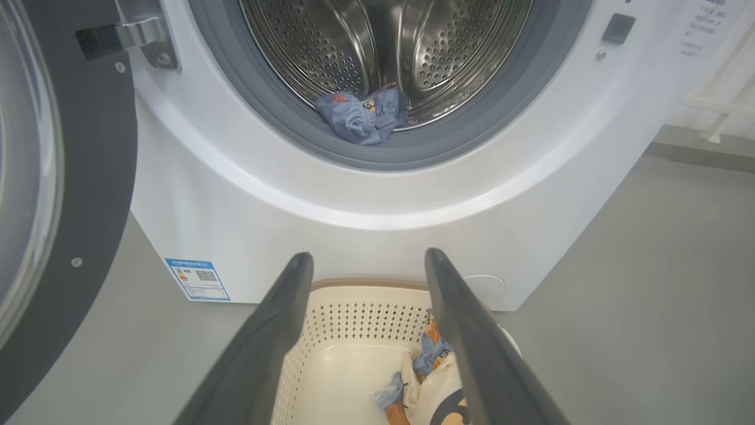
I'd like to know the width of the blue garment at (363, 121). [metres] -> It measures about 0.054 metres.
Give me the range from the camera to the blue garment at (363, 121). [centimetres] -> 32.6 centimetres, roughly.
